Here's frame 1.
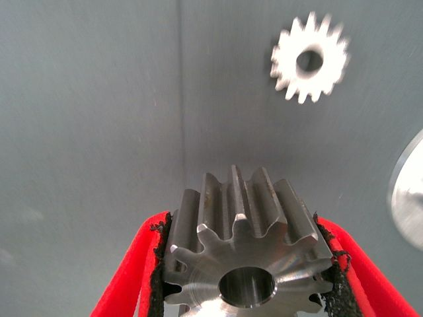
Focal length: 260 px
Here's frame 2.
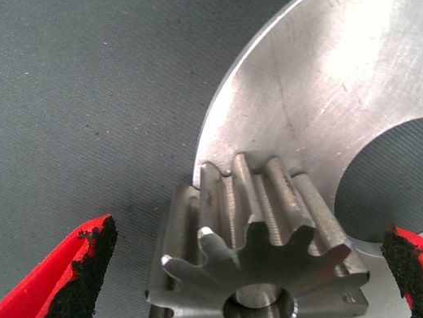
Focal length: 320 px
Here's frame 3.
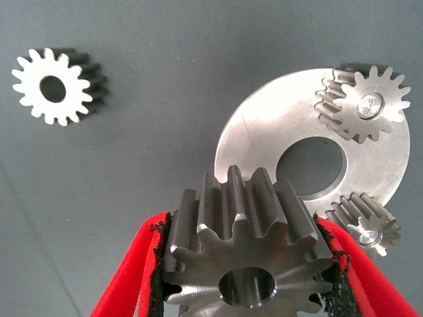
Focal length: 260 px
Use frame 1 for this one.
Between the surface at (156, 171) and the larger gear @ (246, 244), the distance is 144 millimeters.
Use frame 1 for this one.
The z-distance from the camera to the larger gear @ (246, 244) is 68 millimeters.
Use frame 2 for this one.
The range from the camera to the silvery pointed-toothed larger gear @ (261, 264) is 68 millimeters.
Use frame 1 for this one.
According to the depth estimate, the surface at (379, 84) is 170 millimeters from the camera.
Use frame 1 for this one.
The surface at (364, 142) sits 186 millimeters from the camera.
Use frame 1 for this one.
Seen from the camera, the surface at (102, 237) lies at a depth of 229 millimeters.
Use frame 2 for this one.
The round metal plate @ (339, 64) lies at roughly 80 millimeters from the camera.
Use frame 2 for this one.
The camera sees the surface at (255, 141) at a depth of 88 millimeters.
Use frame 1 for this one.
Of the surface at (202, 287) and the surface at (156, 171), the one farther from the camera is the surface at (156, 171).
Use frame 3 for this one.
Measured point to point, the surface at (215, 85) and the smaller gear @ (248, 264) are 123 millimeters apart.
